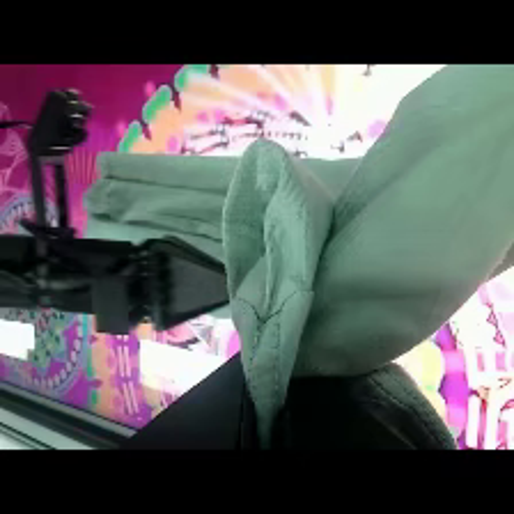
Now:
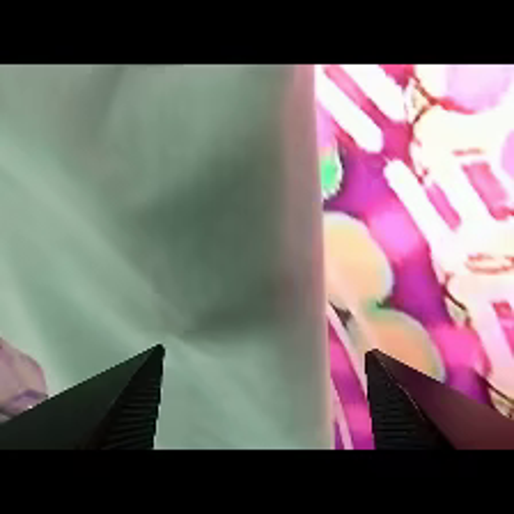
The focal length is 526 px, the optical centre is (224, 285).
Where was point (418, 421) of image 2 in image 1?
on the gripper
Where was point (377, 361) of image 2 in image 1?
on the gripper
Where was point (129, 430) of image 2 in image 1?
on the gripper
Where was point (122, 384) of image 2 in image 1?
on the gripper
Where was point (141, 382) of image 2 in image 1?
on the gripper
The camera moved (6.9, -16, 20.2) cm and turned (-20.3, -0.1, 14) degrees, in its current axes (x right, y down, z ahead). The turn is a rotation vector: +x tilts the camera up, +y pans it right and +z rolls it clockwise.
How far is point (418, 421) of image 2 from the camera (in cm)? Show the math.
Same point in image 1: it moves with the camera, so can't triangulate
Depth ≈ 12.7 cm
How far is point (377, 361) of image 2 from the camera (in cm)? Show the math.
Same point in image 1: it moves with the camera, so can't triangulate
Depth ≈ 15.9 cm
